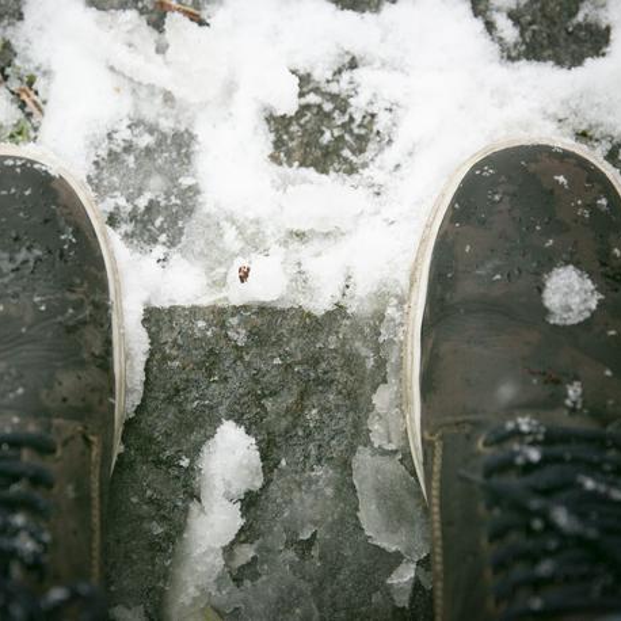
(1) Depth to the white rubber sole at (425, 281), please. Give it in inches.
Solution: Looking through the camera, the white rubber sole at (425, 281) is about 16.2 inches away.
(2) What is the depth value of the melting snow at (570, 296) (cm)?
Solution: Relative to the camera, the melting snow at (570, 296) sits at a depth of 39.0 centimetres.
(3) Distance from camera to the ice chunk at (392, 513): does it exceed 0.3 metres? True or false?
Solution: true
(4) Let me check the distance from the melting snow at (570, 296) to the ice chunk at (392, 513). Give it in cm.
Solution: Measured in 3D, the distance from the melting snow at (570, 296) to the ice chunk at (392, 513) is 11.2 centimetres.
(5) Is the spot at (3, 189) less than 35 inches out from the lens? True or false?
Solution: true
